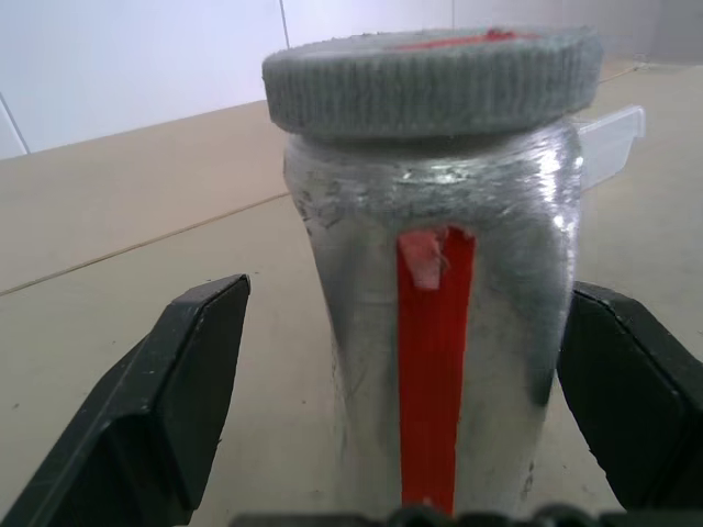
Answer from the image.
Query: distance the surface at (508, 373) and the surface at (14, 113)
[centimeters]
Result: 60.9
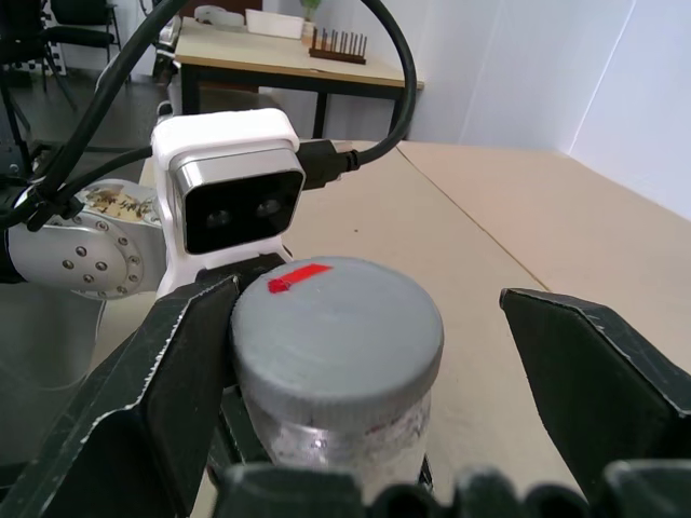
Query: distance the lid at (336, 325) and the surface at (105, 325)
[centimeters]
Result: 26.6
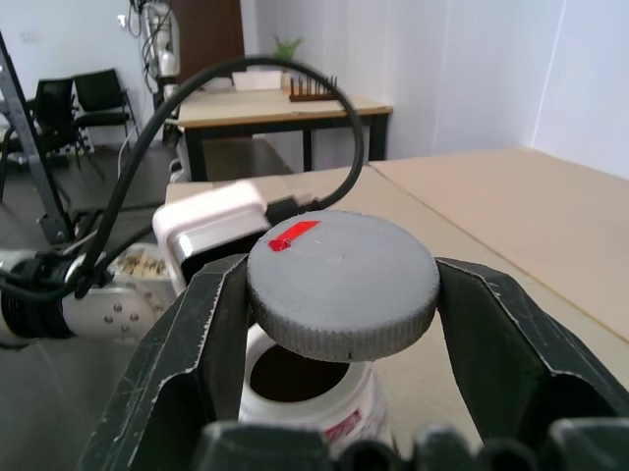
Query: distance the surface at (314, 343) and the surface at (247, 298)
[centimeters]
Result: 2.4
